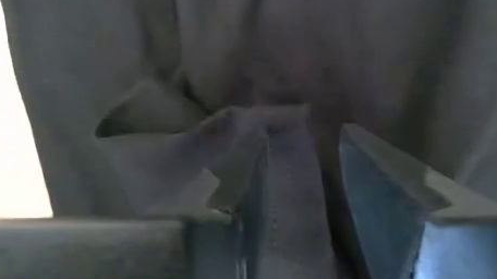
The black cloth garment located at [401, 12] is at a depth of 5.1 in.
In this camera frame, the fingers aim at the black cloth garment located at [401, 12] once they move up.
To line up with the black cloth garment located at [401, 12], the gripper must shift right.
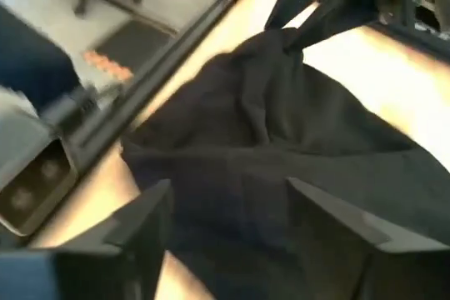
The black cloth garment located at [262, 123] is at a depth of 8.2 in.
To line up with the black cloth garment located at [262, 123], the gripper must shift right.
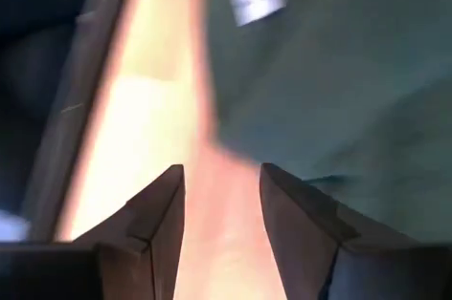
The garment located at [357, 78] is at a depth of 6.1 in.
To line up with the garment located at [357, 78], the gripper must shift right.
